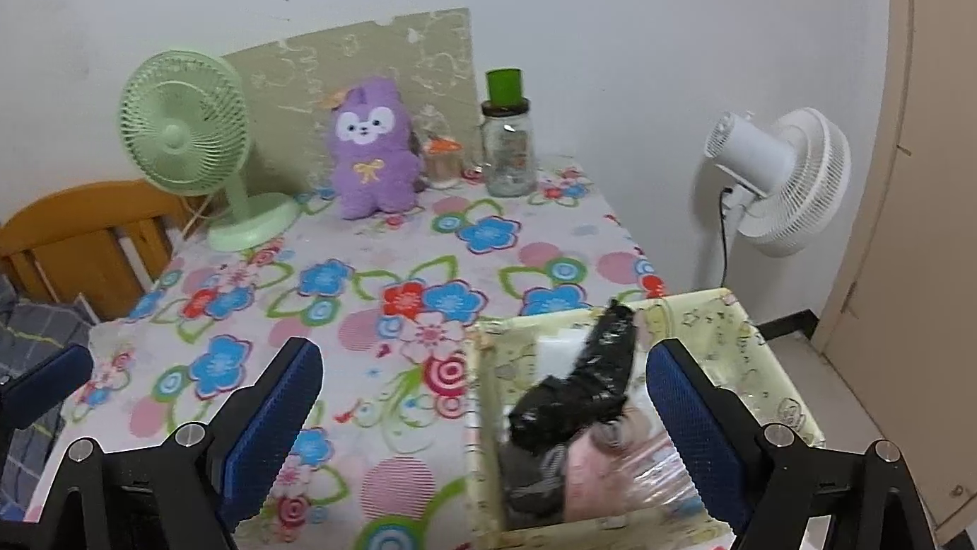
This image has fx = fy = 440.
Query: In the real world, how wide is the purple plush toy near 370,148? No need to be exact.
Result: Roughly 13 cm
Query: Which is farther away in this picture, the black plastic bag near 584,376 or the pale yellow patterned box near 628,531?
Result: The black plastic bag
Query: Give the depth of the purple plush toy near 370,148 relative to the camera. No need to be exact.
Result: Roughly 63 cm
